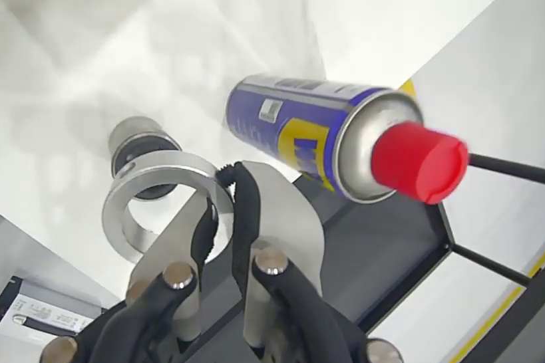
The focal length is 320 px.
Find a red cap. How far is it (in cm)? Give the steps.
Position in the image: (419, 161)
Endpoints: (375, 144), (462, 179)
Size in pixels = √((462 − 375)² + (179 − 144)²) = 94 px
True size ≈ 4.1 cm
Distance from the camera = focal length × true size / size in pixels = 320 × 4.1 / 94 = 14.0 cm
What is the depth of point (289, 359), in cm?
7.5
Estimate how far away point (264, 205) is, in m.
0.103
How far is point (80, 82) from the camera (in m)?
0.246
